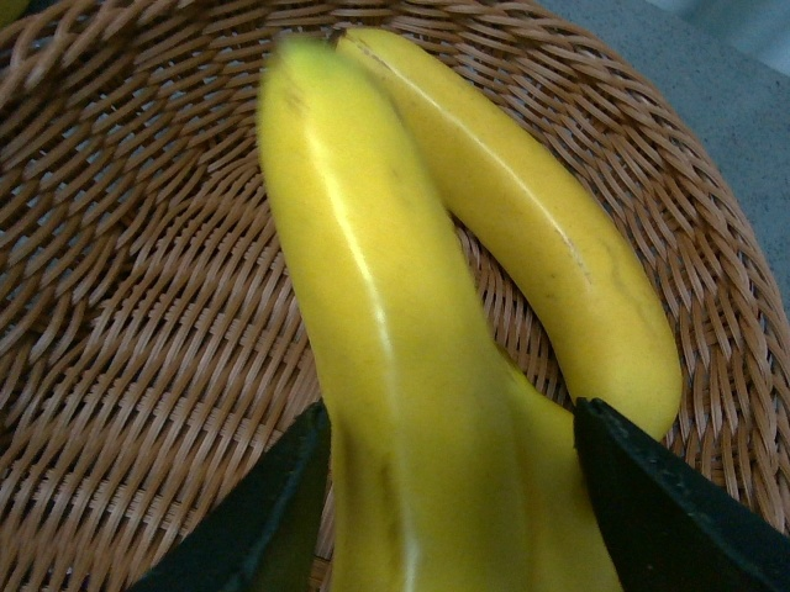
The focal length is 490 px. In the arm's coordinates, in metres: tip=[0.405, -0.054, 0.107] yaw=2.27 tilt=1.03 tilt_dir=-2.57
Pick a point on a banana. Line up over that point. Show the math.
Banana: at (384, 358)
Where the gripper would land: (434, 412)
Offset right in the image ≈ -0.011 m
Offset up in the image ≈ 0.009 m
Image right, in the arm's axes = (cos(yaw), sin(yaw)) = (cos(2.27), sin(2.27)) = (-0.644, 0.765)
Image up, in the arm's axes = (-sin(yaw), cos(yaw)) = (-0.765, -0.644)
Move = offset right · image right + offset up · image up = -0.011 · (-0.644, 0.765) + 0.009 · (-0.765, -0.644) = (0.000, -0.014) m
Goal = tip + move = (0.405, -0.054) + (0.000, -0.014) = (0.405, -0.068) m
Distance to move = √(0.000² + (-0.014)²) = 0.014 m
Lined up before the move (within 0.02 m)? 0.014 < 0.02, so yes
